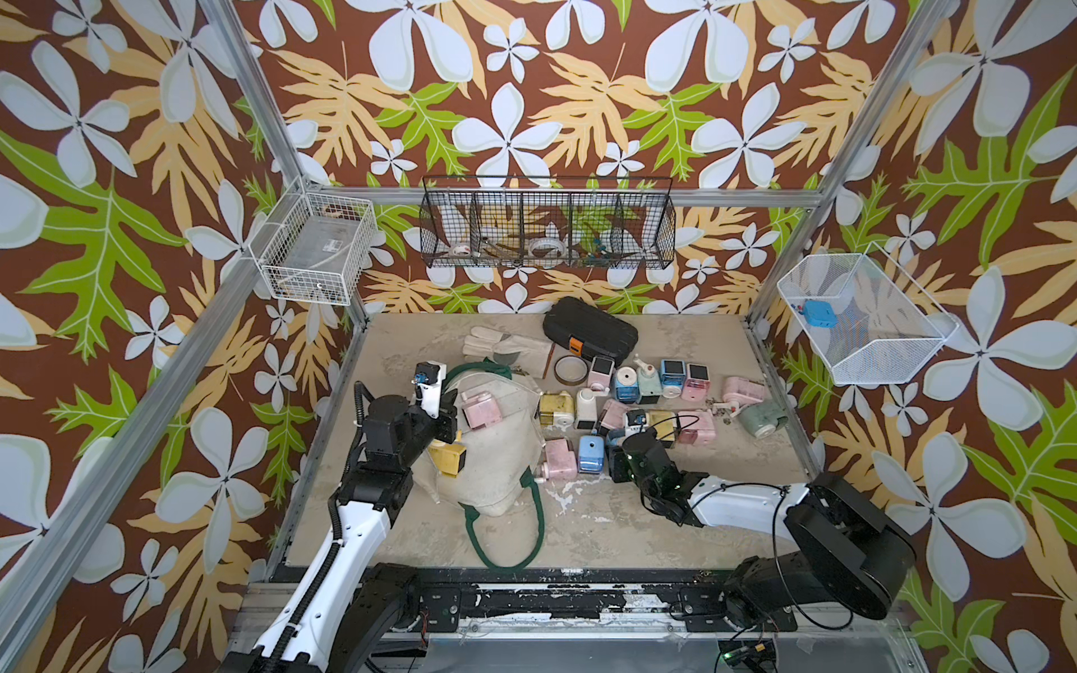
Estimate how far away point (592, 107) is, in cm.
81.9
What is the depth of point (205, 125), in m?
0.68
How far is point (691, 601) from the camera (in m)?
0.76
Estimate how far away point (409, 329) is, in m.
1.21
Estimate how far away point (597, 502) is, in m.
0.89
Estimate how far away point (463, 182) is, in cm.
94.2
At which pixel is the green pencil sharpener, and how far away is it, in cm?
(649, 393), 99.7 cm
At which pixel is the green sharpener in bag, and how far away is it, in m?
(762, 418), 0.961 m
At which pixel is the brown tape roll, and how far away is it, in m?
(570, 370), 1.111 m
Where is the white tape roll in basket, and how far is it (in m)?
(543, 247), 1.004 m
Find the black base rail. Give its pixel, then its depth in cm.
(506, 599), 77.4 cm
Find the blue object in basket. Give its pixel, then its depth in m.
(817, 313), 0.876 m
